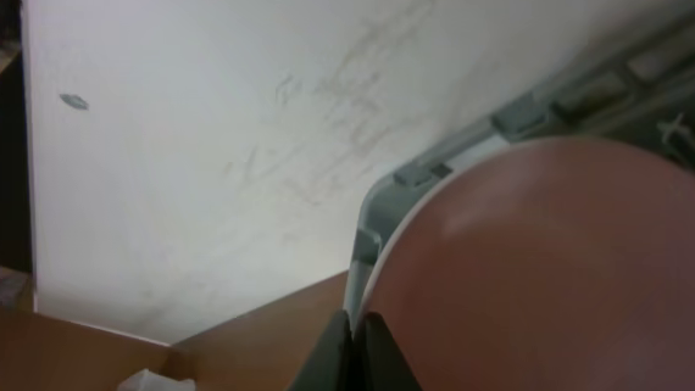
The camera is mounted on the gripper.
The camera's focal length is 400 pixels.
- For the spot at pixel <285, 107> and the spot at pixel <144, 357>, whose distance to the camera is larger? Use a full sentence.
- Measured from the camera, the farther of the spot at pixel <285, 107> and the spot at pixel <144, 357> is the spot at pixel <144, 357>.
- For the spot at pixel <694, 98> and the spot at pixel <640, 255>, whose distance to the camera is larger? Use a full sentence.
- Measured from the camera, the farther of the spot at pixel <694, 98> and the spot at pixel <640, 255> is the spot at pixel <694, 98>.
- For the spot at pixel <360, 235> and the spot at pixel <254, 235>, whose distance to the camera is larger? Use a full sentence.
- Measured from the camera, the farther of the spot at pixel <360, 235> and the spot at pixel <254, 235> is the spot at pixel <254, 235>.
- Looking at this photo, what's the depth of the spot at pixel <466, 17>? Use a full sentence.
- Looking through the camera, the spot at pixel <466, 17> is about 8.1 in away.
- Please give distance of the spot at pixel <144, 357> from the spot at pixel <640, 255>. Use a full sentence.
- The 3D distance between the spot at pixel <144, 357> and the spot at pixel <640, 255> comes to 51.2 in.
